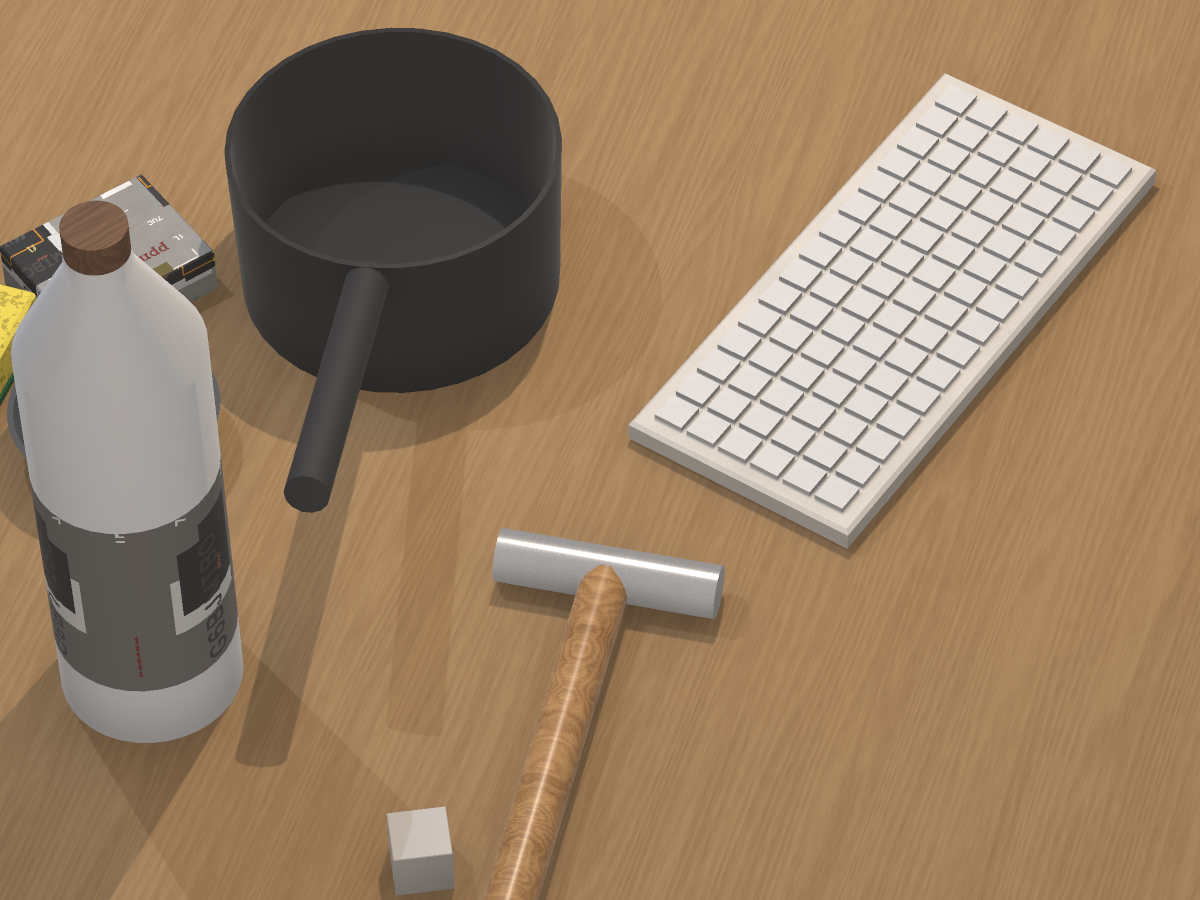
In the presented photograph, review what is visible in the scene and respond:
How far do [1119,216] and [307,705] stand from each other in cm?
51.5

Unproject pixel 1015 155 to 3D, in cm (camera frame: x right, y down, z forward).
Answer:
(21.8, -15.5, 252.1)

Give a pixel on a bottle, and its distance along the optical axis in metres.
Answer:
(128, 488), 2.150 metres

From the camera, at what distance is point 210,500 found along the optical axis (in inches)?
86.39

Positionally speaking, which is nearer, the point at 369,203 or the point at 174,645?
the point at 174,645

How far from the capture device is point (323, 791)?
2270 mm

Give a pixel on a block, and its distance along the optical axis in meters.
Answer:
(420, 850), 2.212 meters

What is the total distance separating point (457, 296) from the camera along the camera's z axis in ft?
7.834

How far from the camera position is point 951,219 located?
248.7cm

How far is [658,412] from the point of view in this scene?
2.402 m

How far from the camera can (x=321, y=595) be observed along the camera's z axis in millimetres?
2349

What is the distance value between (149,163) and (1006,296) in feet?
1.514

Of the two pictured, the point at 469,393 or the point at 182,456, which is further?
the point at 469,393

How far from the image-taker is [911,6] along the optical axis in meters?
2.616

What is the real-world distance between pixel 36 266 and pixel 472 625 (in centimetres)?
31.3

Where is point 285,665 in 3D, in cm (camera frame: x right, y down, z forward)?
(-15.2, 10.4, 232.0)

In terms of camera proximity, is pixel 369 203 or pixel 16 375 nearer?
pixel 16 375

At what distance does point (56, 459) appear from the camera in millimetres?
2146

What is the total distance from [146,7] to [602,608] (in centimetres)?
51.1
